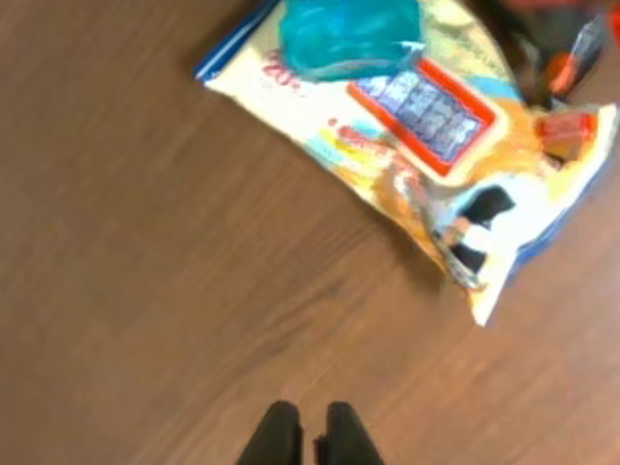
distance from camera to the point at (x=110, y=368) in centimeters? About 44.1 cm.
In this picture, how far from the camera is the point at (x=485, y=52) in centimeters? About 34.3 cm.
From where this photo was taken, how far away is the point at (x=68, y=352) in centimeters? About 44.5 cm.
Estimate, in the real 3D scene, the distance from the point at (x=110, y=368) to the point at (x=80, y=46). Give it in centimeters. About 21.7 cm.
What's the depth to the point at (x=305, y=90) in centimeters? About 36.9 cm.
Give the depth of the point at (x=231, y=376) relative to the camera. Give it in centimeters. About 42.6 cm.
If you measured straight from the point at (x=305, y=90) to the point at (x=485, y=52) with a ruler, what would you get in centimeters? About 10.2 cm.
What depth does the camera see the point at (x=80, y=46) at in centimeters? About 42.0 cm.
